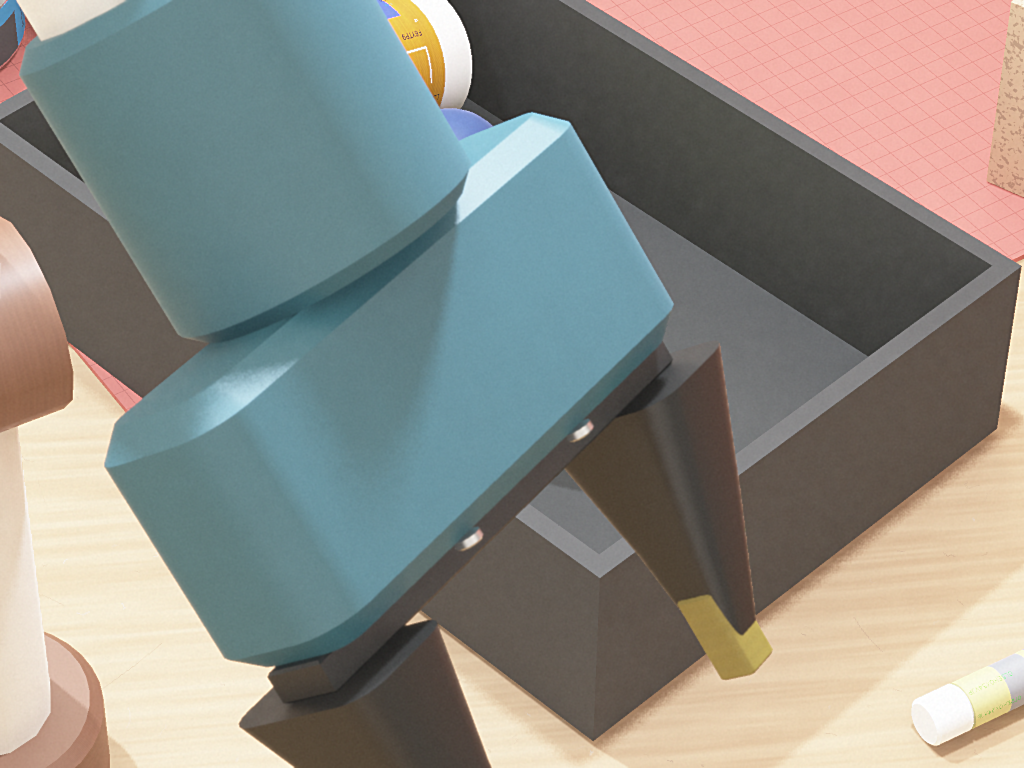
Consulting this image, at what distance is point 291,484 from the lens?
0.52m

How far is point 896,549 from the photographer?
113.8 centimetres

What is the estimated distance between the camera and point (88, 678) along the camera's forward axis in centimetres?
104.7

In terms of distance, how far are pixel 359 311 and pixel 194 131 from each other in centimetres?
3.9

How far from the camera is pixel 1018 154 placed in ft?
4.11

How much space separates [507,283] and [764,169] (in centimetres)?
63.6

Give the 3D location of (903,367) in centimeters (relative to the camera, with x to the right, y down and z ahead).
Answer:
(12.6, -0.5, 109.9)

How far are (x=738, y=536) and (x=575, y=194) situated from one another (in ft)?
0.23

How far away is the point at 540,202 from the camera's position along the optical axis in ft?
1.87

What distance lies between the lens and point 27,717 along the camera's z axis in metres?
1.02

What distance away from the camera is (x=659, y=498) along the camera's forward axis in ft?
1.94

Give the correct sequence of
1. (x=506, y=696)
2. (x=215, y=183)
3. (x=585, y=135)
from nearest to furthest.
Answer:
(x=215, y=183), (x=506, y=696), (x=585, y=135)

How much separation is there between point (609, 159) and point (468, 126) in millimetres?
93

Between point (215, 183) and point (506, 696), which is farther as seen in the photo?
point (506, 696)

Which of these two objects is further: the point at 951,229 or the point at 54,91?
the point at 951,229

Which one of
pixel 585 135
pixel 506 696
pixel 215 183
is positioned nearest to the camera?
pixel 215 183

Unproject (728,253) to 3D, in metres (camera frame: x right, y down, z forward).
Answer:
(0.078, -0.047, 1.227)

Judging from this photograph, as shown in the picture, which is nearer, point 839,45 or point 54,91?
point 54,91

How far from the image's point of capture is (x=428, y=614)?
1.11 m

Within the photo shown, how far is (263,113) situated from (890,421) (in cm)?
61.2

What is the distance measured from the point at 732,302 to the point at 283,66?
27.66 inches

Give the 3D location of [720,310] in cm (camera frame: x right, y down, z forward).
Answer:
(7.4, -2.6, 121.4)

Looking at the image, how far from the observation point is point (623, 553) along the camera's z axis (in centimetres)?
102.9
